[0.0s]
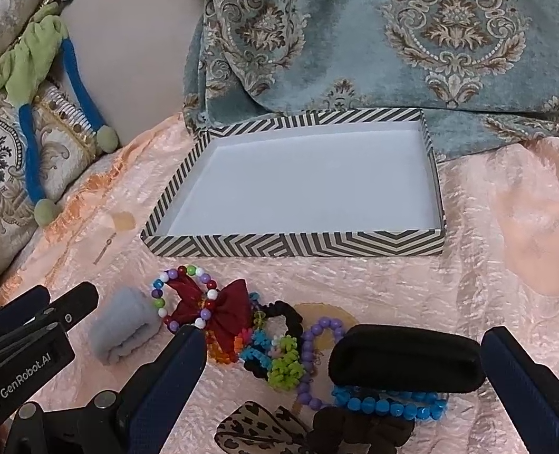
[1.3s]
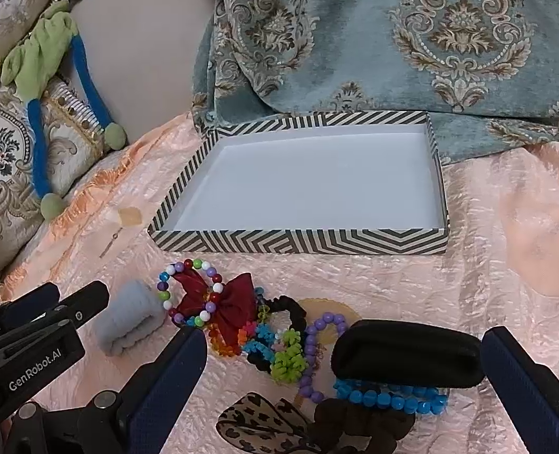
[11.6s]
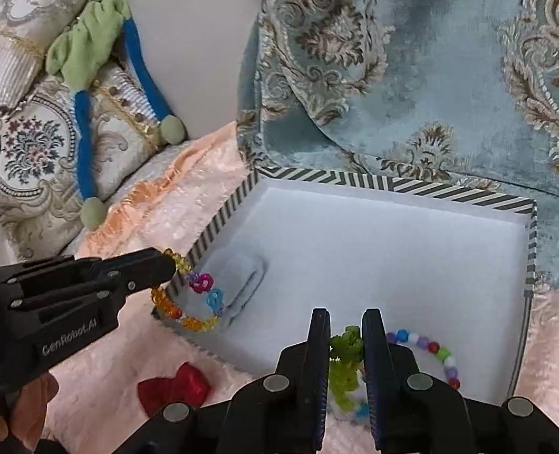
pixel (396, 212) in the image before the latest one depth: 0.33m
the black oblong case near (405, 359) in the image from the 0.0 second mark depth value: 0.18m
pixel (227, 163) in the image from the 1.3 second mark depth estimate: 0.49m
